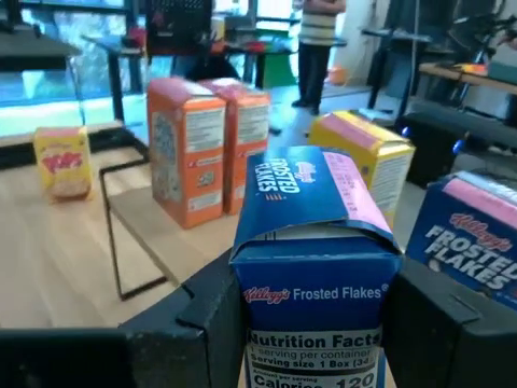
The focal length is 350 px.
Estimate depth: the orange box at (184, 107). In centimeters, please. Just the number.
27.5
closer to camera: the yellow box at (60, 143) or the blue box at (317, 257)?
blue box
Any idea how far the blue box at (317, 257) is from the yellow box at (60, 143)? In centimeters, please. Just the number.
60.4
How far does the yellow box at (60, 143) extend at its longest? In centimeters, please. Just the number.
12.5
